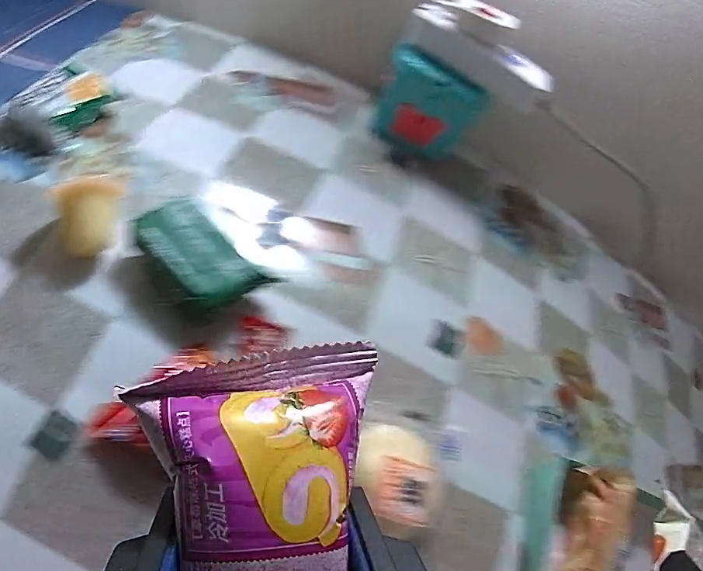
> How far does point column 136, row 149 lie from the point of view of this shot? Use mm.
I'd estimate 305 millimetres.
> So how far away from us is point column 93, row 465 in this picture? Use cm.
Its depth is about 18.8 centimetres.
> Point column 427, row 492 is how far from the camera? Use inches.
Roughly 8.1 inches from the viewpoint.
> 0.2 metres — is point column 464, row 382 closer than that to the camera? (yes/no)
no
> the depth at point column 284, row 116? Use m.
Approximately 0.382 metres.
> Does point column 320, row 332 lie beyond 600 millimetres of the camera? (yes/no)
no
